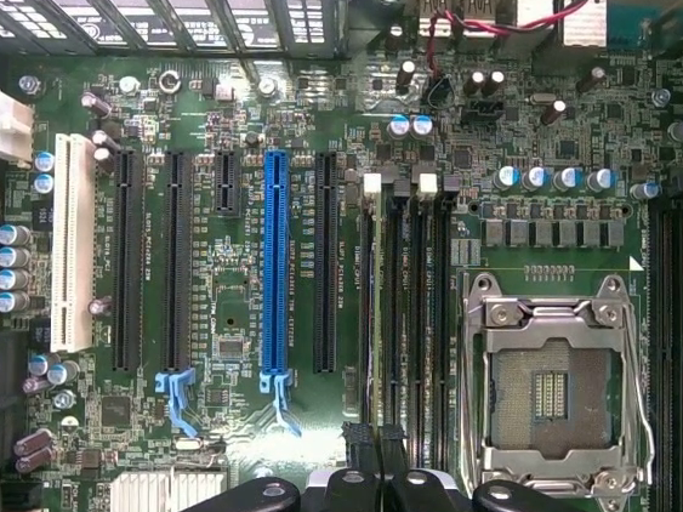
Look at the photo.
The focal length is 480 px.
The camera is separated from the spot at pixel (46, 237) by 20.2 cm.
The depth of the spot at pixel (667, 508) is 19.8 cm.
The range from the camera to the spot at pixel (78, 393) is 20.1 cm.
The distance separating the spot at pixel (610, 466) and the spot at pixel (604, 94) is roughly 16.1 cm.
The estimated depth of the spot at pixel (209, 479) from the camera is 19.4 cm.
